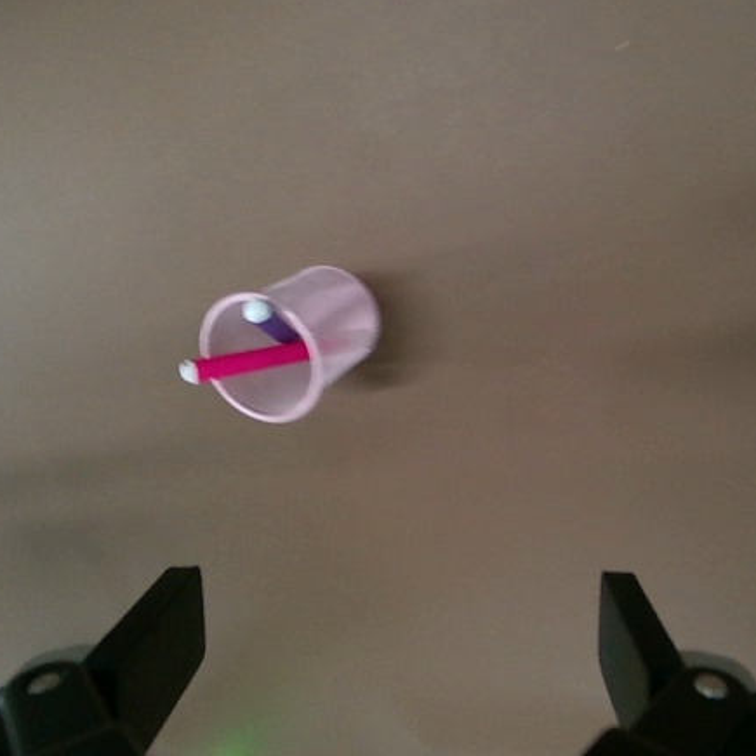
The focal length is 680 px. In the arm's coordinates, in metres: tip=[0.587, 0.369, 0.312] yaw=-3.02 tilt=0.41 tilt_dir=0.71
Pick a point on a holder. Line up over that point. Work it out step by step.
Holder: pixel (339, 315)
Going straight down, the gripper lands at: (596, 278)
Gap right in the image ≈ -0.166 m
Gap up in the image ≈ -0.026 m
Image right, in the arm's axes = (cos(yaw), sin(yaw)) = (cos(-3.02), sin(-3.02)) = (-0.993, -0.121)
Image up, in the arm's axes = (-sin(yaw), cos(yaw)) = (0.121, -0.993)
Move = gap right × image right + gap up × image up = -0.166 × (-0.993, -0.121) + (-0.026) × (0.121, -0.993) = (0.162, 0.046) m
New position = tip + move = (0.587, 0.369) + (0.162, 0.046) = (0.749, 0.415) m
Distance to move = √(0.162² + 0.046²) = 0.168 m
Lined up before moving (within 0.02 m)? 0.168 ≥ 0.02, so no
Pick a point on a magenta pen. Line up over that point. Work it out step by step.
Magenta pen: pixel (258, 362)
Going straight down, the gripper lands at: (596, 278)
Gap right in the image ≈ -0.207 m
Gap up in the image ≈ -0.050 m
Image right, in the arm's axes = (cos(yaw), sin(yaw)) = (cos(-3.02), sin(-3.02)) = (-0.993, -0.121)
Image up, in the arm's axes = (-sin(yaw), cos(yaw)) = (0.121, -0.993)
Move = gap right × image right + gap up × image up = -0.207 × (-0.993, -0.121) + (-0.050) × (0.121, -0.993) = (0.200, 0.075) m
New position = tip + move = (0.587, 0.369) + (0.200, 0.075) = (0.787, 0.444) m
Distance to move = √(0.200² + 0.075²) = 0.214 m
Lined up before moving (within 0.02 m)? 0.214 ≥ 0.02, so no
